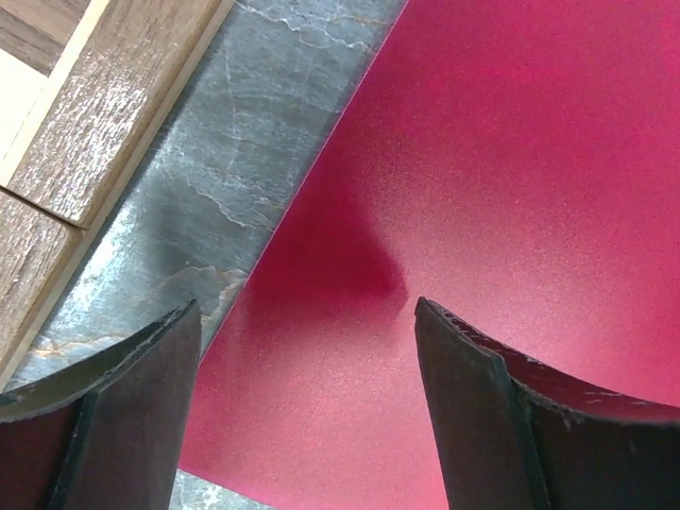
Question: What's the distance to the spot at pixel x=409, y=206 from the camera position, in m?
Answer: Its depth is about 0.162 meters.

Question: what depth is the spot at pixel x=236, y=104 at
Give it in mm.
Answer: Roughly 140 millimeters.

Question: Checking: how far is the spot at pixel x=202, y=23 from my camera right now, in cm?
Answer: Close to 11.3 centimeters.

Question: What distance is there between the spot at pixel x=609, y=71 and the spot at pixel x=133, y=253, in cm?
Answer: Looks like 17.4 centimeters.

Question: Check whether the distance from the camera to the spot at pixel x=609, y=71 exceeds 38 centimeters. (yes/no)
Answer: no

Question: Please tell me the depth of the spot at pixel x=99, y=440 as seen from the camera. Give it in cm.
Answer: Somewhere near 7.6 centimeters.

